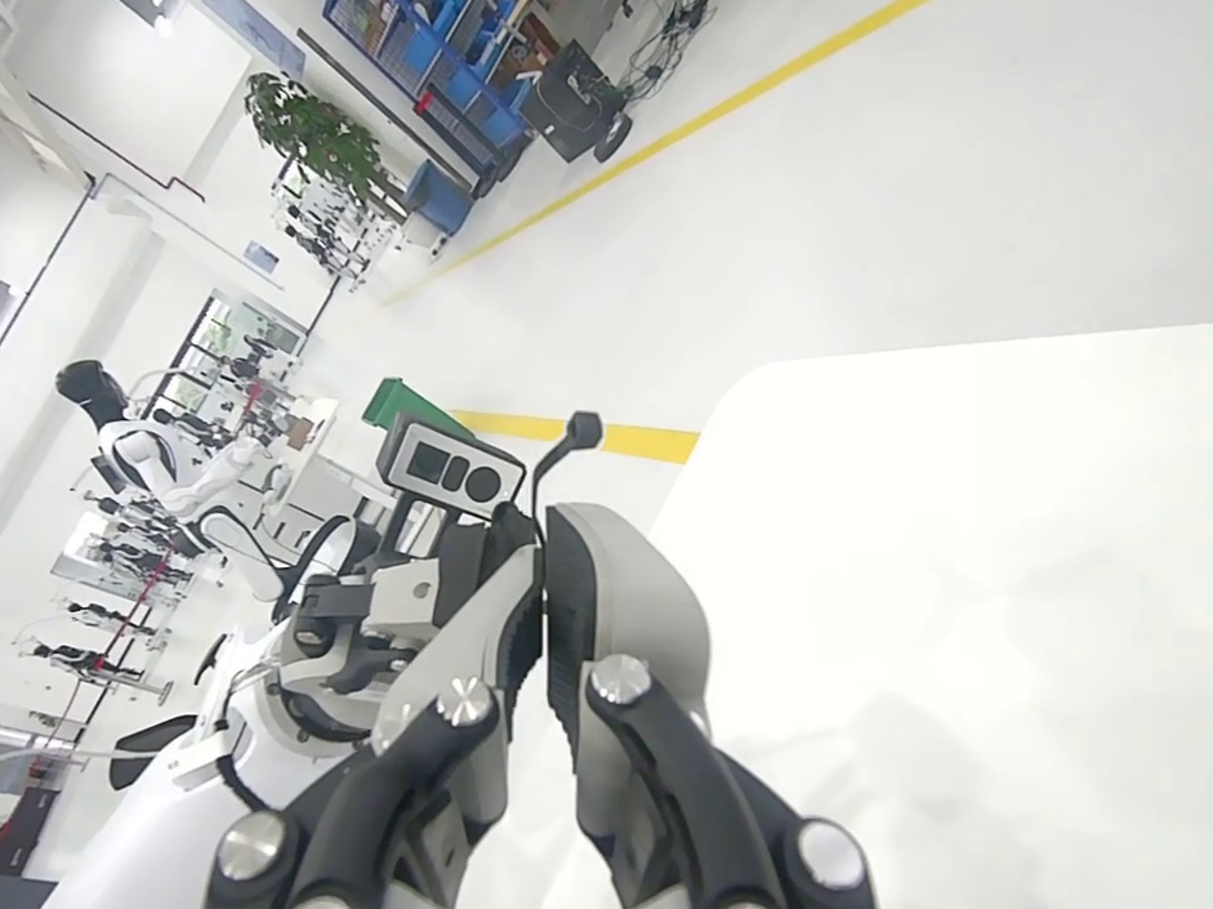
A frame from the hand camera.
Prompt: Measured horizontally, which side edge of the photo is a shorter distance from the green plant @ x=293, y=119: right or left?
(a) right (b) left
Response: (b) left

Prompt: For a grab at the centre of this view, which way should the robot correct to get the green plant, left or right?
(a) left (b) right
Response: (a) left

